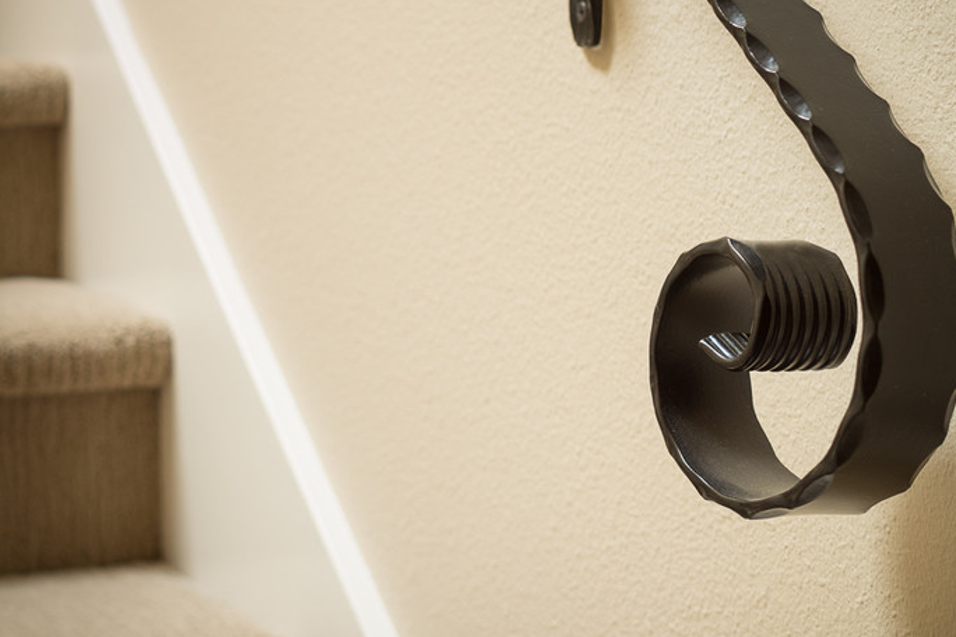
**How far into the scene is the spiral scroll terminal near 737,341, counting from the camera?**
632 millimetres

